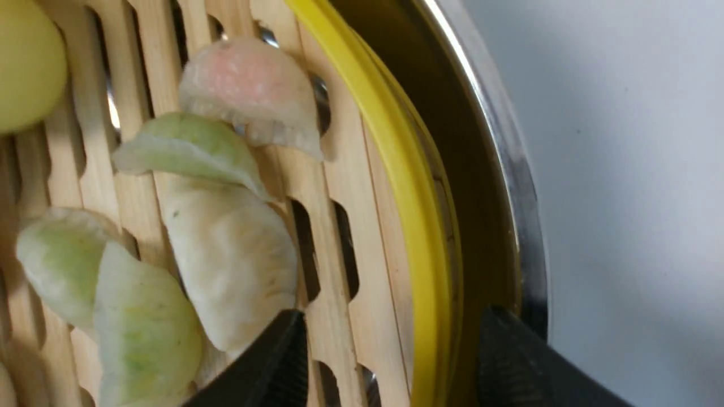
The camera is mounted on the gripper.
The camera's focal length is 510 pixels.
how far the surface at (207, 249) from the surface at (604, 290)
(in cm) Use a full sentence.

Measured point to point, the surface at (207, 249) and the surface at (604, 290) are 15.2 cm apart.

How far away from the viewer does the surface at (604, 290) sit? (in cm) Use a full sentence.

The surface at (604, 290) is at a depth of 20.5 cm.

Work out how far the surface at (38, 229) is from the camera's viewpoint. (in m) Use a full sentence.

The z-distance from the camera to the surface at (38, 229) is 0.168 m.

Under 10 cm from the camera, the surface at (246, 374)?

Yes

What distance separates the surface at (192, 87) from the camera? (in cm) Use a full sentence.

The depth of the surface at (192, 87) is 15.5 cm.

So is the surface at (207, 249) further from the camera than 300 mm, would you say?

No

